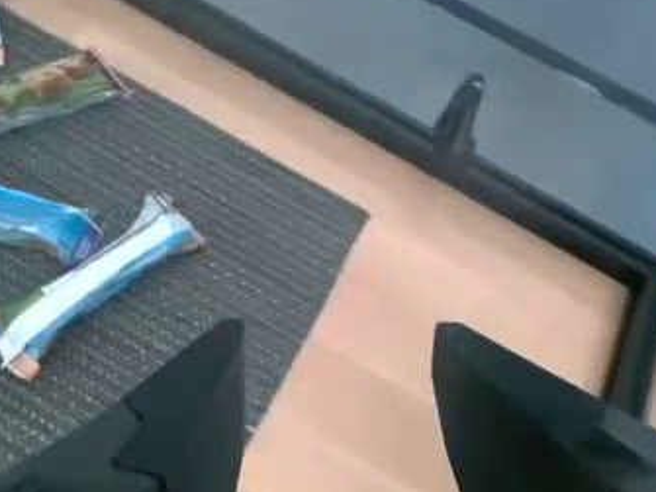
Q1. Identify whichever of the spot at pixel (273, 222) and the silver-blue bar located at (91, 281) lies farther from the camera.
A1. the spot at pixel (273, 222)

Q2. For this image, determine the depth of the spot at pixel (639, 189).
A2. ~1.702 m

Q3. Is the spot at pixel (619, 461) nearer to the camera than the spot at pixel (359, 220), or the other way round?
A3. the spot at pixel (619, 461)

